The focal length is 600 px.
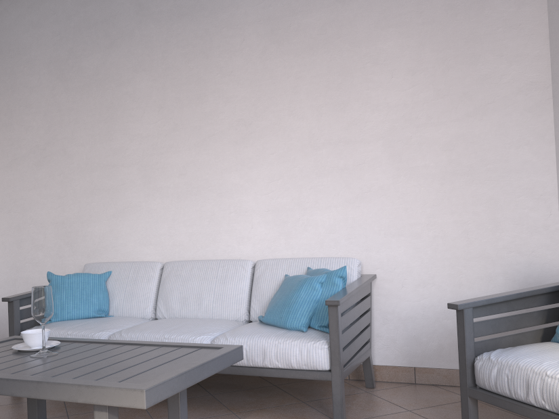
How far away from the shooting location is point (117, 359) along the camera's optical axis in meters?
2.32

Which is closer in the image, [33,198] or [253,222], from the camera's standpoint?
[253,222]

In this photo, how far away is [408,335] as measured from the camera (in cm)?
358

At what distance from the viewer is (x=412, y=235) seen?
3.57 meters

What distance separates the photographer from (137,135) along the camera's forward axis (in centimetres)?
430

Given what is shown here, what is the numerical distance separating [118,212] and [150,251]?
0.39 metres

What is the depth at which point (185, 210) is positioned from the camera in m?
4.14

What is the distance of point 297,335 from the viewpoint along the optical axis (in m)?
3.05

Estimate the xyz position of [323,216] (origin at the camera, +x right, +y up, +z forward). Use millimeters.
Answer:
(275, -47, 3777)

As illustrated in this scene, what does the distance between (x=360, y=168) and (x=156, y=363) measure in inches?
76.6

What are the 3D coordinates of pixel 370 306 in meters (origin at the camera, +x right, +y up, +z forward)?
(0.53, -0.57, 3.50)

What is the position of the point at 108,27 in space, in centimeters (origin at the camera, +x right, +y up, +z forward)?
(-127, 135, 440)

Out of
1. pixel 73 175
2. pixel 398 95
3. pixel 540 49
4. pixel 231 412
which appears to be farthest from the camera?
pixel 73 175

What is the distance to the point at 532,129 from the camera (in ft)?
11.0

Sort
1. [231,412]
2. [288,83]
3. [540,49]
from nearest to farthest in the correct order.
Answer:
1. [231,412]
2. [540,49]
3. [288,83]

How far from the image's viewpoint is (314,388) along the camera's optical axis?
139 inches

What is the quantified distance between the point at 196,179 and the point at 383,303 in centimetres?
150

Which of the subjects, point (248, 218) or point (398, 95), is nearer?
point (398, 95)

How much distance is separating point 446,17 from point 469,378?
206 centimetres

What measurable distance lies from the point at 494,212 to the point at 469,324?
3.37ft

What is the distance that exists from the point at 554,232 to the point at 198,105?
235cm

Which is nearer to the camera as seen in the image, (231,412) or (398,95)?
(231,412)

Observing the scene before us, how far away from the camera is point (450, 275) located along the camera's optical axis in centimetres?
349
